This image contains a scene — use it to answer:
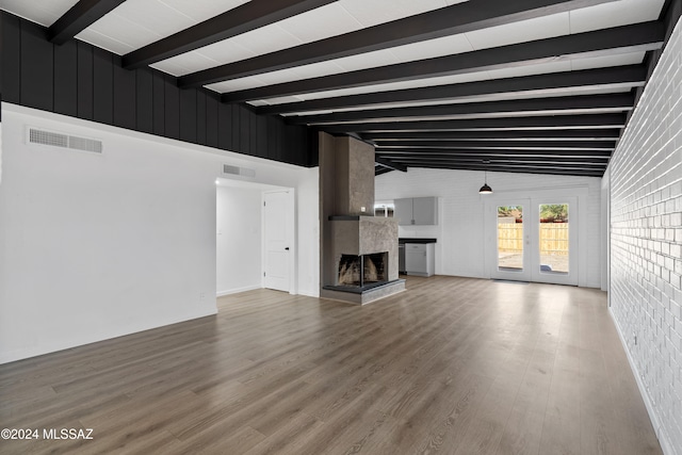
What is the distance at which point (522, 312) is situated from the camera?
216 inches

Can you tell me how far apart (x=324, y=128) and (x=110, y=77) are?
11.0 ft

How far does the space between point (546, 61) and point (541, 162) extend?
444 centimetres

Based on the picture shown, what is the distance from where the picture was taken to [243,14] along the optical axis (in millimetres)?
2762

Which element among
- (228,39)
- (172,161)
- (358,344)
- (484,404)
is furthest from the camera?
(172,161)

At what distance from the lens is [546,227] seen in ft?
27.0

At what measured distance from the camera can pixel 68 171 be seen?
12.8 ft

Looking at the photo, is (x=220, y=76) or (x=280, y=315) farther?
(x=280, y=315)

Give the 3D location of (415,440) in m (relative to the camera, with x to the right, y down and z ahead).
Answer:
(0.46, 1.34, 2.24)

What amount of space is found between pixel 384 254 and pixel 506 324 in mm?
2945

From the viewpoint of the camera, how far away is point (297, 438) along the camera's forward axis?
89.1 inches

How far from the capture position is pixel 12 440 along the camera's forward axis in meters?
2.24

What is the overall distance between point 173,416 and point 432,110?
13.6 feet

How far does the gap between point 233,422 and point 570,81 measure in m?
3.95

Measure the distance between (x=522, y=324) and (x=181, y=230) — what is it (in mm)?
4833

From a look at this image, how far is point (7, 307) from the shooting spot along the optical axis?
11.5 feet

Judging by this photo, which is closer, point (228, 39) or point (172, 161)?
point (228, 39)

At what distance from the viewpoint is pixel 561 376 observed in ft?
10.4

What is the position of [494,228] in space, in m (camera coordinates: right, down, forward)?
(3.83, 0.03, 8.90)

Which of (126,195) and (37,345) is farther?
(126,195)

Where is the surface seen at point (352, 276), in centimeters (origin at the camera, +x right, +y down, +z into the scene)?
(22, 97, 711)

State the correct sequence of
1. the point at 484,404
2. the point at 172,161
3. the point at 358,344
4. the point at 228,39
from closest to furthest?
the point at 484,404 → the point at 228,39 → the point at 358,344 → the point at 172,161

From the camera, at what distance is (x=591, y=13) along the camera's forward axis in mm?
2430
